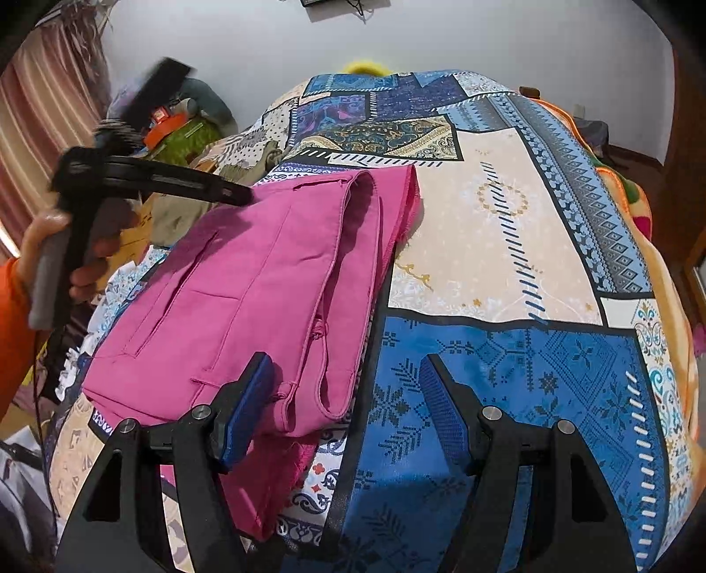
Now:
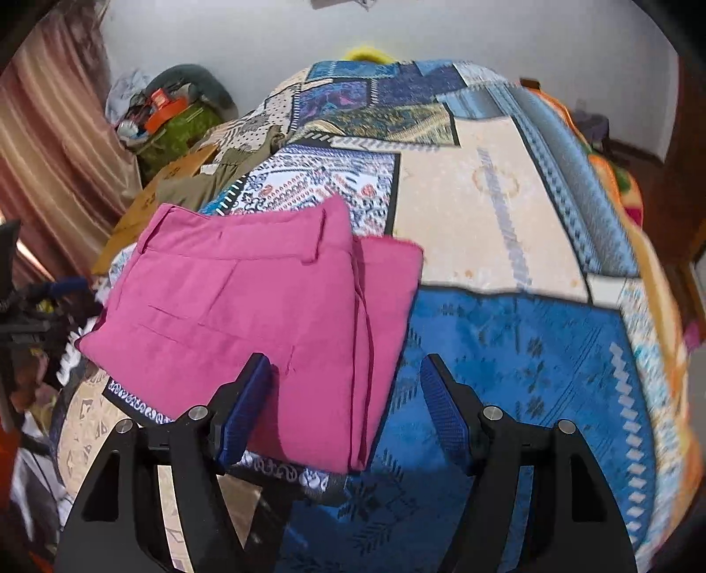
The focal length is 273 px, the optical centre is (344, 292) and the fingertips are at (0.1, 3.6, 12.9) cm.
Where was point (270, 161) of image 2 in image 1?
[264, 180]
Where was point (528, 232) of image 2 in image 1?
[539, 253]
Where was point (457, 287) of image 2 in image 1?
[465, 317]
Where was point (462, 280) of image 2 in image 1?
[470, 311]
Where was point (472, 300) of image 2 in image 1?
[482, 333]
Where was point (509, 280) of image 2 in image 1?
[521, 308]
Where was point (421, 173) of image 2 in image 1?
[423, 190]
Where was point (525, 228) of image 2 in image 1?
[535, 249]
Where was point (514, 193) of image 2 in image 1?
[522, 211]
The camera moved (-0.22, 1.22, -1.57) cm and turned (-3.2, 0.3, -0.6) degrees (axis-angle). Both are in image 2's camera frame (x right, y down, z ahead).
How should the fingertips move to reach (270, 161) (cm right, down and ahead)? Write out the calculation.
Match in image 1: (264, 180)
Lens distortion: too large to triangulate
Depth by eye ≈ 28.9 cm
Right of the camera ≈ -8.8 cm
Down from the camera ≈ -15.6 cm
Offset = (right, down, depth) − fingertips = (-8.8, -15.6, 28.9) − (0.1, 3.6, 12.9) = (-8.9, -19.2, 16.0) cm
Between the fingers? no
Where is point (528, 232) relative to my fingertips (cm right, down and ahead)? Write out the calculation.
Match in image 1: (539, 253)
Lens distortion: too large to triangulate
Depth by eye ≈ 19.5 cm
Right of the camera ≈ 16.1 cm
Down from the camera ≈ -5.3 cm
Offset = (right, down, depth) − fingertips = (16.1, -5.3, 19.5) − (0.1, 3.6, 12.9) = (16.0, -8.9, 6.6) cm
Between the fingers? no
